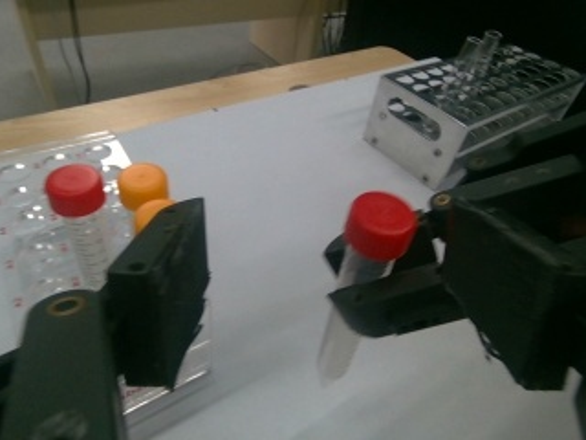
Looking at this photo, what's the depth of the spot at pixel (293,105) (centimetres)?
About 47 cm.
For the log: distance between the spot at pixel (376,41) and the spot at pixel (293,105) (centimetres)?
Estimated: 112 cm.
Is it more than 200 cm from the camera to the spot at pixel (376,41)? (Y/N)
N.
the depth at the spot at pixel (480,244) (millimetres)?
It's roughly 86 mm from the lens.
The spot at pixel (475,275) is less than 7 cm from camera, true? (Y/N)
N.
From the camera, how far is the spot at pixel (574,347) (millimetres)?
That's 72 mm.
